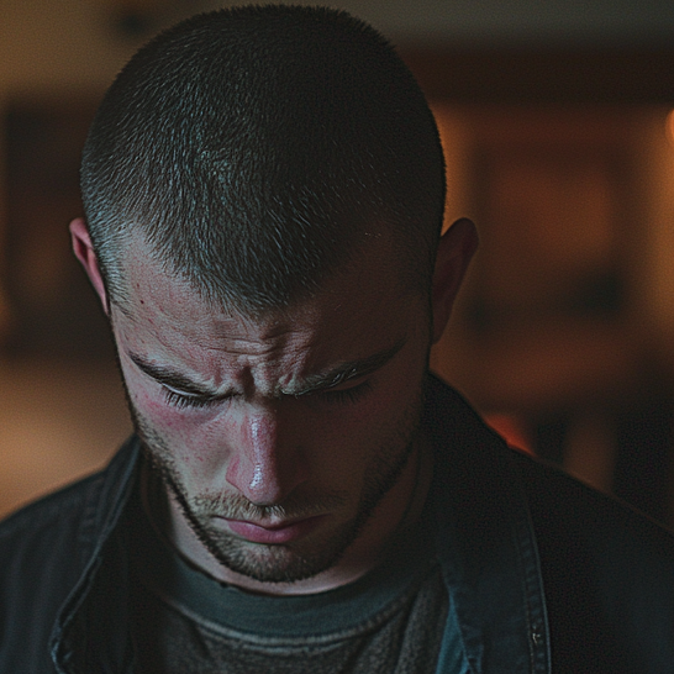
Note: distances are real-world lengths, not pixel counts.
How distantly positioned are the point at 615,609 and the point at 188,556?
13.8 inches

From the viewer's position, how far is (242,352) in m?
0.87

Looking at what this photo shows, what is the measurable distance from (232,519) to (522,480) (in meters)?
0.27

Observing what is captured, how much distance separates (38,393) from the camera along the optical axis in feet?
11.0

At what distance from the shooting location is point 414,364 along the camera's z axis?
0.94m

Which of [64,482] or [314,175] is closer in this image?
[314,175]

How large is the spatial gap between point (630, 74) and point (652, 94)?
3.1 inches

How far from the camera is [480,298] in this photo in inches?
228

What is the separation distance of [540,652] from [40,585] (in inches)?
16.4

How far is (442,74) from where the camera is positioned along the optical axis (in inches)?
131

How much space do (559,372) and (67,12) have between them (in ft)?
10.6

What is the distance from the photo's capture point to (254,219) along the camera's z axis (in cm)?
84

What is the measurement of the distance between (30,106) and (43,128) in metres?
0.07

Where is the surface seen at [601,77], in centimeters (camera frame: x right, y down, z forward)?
(69, -68, 334)

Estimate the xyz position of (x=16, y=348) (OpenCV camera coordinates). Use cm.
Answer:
(-89, 3, 332)

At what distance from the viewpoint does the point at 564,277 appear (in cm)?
587

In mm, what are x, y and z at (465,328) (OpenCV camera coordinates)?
(601, -33, 5794)

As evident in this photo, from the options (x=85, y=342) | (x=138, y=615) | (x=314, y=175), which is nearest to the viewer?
(x=314, y=175)

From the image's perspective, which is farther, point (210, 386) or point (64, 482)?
point (64, 482)

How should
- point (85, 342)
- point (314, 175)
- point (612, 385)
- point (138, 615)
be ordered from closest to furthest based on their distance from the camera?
1. point (314, 175)
2. point (138, 615)
3. point (85, 342)
4. point (612, 385)

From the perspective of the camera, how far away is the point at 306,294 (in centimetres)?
86

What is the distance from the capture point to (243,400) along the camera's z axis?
35.0 inches

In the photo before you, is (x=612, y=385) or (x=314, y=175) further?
(x=612, y=385)
